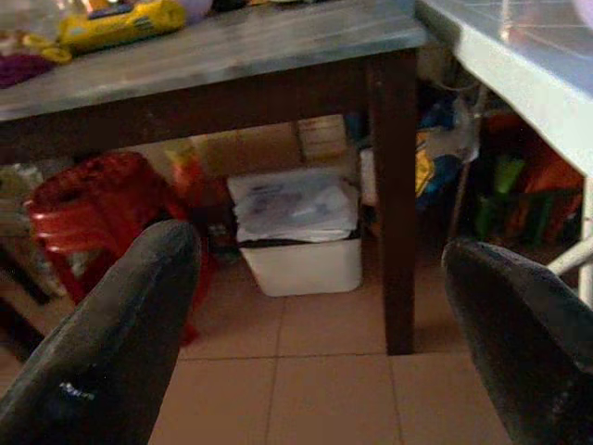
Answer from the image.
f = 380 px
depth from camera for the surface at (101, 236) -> 85.3 cm
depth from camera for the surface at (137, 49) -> 71.1 cm
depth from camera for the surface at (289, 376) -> 90.9 cm
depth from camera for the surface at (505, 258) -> 8.3 cm
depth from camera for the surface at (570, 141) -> 24.2 cm
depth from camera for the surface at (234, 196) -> 114.9 cm
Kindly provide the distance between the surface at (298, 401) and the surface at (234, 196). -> 59.7 cm
